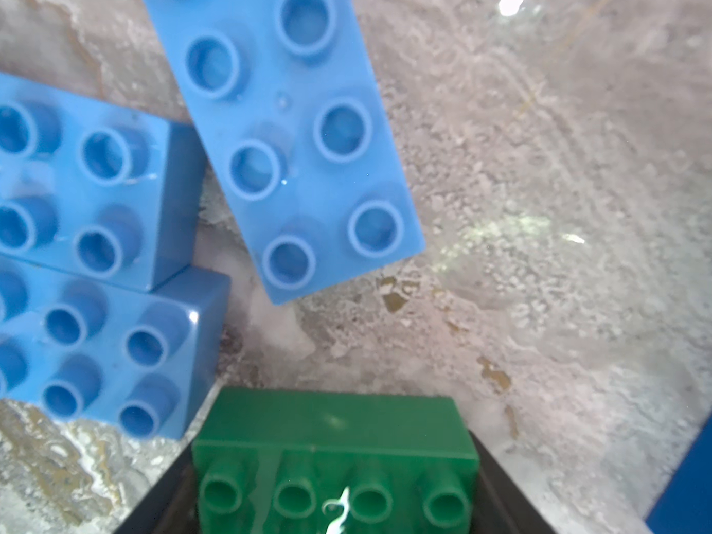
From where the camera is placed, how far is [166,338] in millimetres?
64

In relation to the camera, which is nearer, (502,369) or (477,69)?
(477,69)

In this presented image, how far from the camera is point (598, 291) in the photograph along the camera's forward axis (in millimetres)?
90

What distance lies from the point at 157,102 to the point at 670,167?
0.115 m

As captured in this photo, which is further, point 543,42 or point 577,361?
point 577,361

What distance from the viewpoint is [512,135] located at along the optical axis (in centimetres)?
7.9

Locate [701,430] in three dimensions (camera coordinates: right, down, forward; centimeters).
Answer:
(9.1, 4.0, 10.1)

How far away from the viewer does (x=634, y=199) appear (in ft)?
0.275

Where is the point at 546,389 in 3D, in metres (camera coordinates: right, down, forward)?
(0.050, 0.030, 0.097)

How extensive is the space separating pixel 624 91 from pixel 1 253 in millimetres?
131

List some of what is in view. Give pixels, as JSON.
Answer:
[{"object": "green brick", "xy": [331, 421]}]

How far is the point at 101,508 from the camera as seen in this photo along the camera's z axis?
10.6 cm

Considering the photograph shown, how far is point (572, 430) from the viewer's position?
101 mm

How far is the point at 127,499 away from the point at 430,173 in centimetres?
12.6

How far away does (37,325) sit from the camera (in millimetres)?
67

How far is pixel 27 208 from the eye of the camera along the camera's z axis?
0.056 m
